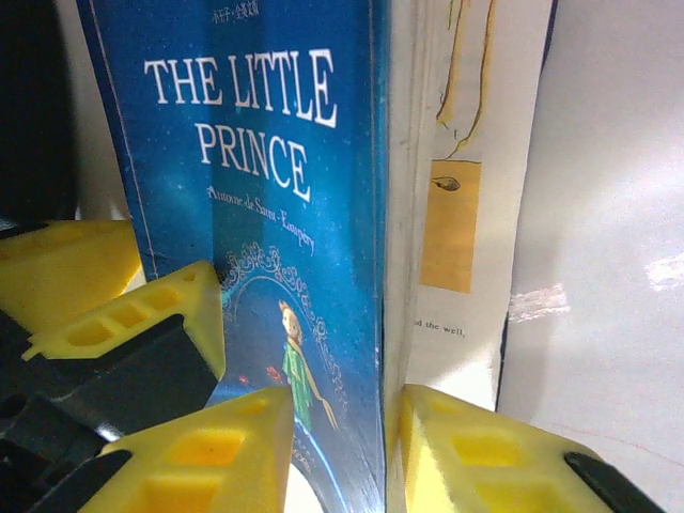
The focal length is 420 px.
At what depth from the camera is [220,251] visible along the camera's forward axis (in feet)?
0.46

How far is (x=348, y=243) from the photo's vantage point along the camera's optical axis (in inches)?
3.42

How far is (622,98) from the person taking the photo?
0.333 ft

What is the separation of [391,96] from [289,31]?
30 mm

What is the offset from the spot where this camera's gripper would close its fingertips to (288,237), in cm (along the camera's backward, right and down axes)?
(-1.3, -1.5, -3.8)

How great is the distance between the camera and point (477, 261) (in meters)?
0.13

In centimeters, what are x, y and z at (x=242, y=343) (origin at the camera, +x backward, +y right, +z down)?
(-14.9, -3.5, 3.1)

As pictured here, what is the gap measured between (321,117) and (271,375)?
9.4cm

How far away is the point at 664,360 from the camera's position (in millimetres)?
124

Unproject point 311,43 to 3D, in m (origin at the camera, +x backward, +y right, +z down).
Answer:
(-0.078, -0.005, -0.040)

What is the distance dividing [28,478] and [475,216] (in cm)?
14.0

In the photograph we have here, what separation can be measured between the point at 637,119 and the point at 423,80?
0.07 metres

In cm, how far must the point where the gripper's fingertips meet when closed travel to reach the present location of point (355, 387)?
0.7

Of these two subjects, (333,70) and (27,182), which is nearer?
(333,70)

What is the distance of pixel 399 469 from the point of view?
9.7 centimetres

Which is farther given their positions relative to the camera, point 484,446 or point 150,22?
point 150,22

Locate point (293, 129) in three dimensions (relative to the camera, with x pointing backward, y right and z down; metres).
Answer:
(-0.091, -0.010, -0.027)

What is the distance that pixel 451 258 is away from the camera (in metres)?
0.13

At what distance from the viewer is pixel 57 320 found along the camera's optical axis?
15.4 centimetres

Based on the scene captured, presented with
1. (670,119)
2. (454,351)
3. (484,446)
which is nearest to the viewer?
(484,446)

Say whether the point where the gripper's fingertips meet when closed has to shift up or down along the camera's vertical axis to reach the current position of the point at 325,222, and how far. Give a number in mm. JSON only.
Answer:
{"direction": "up", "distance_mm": 41}

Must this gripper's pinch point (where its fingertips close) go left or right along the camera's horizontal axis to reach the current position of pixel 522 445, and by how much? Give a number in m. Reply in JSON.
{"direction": "right", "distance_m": 0.028}

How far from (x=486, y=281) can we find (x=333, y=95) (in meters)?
0.08

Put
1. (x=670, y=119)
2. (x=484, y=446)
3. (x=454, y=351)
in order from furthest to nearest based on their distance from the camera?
(x=454, y=351) > (x=670, y=119) > (x=484, y=446)

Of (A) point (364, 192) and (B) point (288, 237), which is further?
(B) point (288, 237)

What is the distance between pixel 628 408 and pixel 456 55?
0.12 metres

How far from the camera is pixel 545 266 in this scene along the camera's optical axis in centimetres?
12.5
